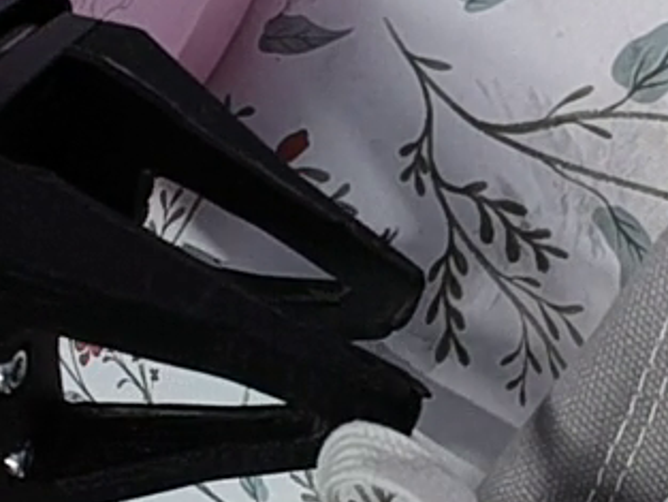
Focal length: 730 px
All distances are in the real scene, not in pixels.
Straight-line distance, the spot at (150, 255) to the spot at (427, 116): 8.8 centimeters.
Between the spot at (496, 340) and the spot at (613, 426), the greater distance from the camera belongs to the spot at (496, 340).
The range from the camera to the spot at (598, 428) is 9.3 centimeters.
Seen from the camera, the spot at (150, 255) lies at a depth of 9.6 centimeters.
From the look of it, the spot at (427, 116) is 16.4 centimeters from the camera.
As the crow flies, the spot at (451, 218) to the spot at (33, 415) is 9.4 centimeters.
